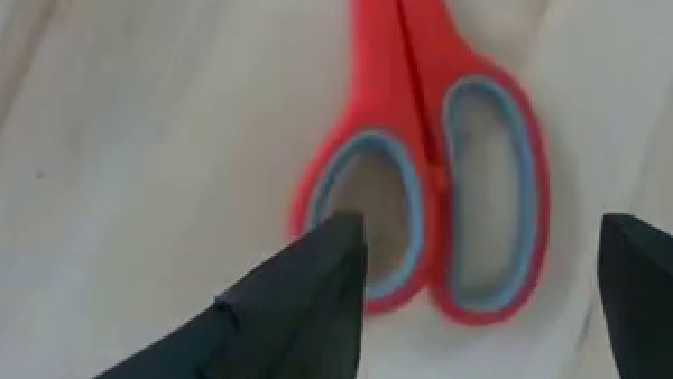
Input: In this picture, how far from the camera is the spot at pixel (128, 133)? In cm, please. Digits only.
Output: 19.8
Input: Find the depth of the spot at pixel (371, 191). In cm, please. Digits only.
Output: 20.1
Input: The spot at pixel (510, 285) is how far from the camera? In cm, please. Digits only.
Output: 20.0
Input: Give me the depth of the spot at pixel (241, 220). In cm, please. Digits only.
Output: 20.0
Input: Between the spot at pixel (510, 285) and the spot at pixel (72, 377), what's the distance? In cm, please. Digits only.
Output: 11.6
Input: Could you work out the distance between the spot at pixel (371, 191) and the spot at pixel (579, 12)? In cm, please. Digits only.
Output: 8.0
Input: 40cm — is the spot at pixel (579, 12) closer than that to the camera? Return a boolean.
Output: true
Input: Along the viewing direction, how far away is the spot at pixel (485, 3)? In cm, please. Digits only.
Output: 20.1
